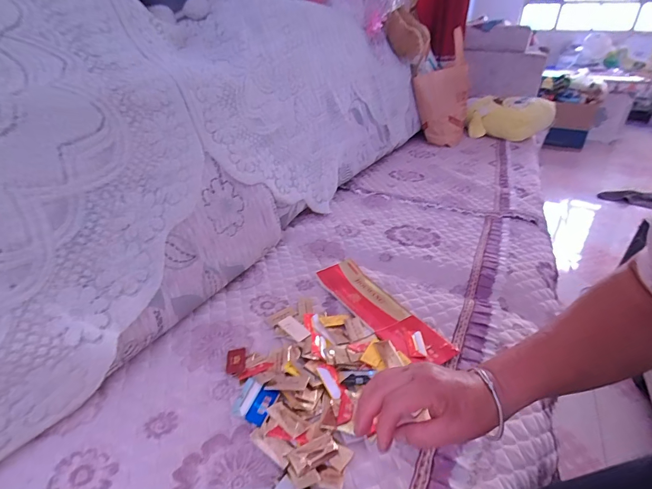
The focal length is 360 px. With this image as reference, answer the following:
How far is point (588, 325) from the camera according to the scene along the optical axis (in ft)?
1.171

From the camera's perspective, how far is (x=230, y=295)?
2.127 ft

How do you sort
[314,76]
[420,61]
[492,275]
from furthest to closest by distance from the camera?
[420,61]
[314,76]
[492,275]

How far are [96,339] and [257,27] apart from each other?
70.1 cm

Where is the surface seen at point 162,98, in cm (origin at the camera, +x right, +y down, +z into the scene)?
(-22.3, -20.0, 49.9)

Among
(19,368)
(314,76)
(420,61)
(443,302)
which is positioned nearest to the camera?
(19,368)

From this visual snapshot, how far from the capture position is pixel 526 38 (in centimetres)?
222.1

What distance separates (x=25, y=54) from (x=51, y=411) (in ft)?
1.248

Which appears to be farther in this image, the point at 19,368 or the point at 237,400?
the point at 237,400

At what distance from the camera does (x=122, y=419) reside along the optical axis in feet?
1.423

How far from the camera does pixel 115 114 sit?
1.452 ft

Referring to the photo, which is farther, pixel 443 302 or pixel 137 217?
pixel 443 302

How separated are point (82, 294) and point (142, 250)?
0.287 ft

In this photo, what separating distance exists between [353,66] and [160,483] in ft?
4.006

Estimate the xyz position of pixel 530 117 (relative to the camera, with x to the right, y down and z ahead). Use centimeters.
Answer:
(103.9, -64.8, 185.5)

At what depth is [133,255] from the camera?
1.517 ft

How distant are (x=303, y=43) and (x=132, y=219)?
709 mm

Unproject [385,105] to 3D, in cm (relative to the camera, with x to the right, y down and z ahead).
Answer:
(23.2, -54.6, 142.9)

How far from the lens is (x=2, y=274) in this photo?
13.84 inches

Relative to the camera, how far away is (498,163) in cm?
151.0

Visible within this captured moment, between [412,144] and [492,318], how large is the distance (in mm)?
1236

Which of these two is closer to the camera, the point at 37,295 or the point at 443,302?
the point at 37,295

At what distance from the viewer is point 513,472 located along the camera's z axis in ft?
1.310
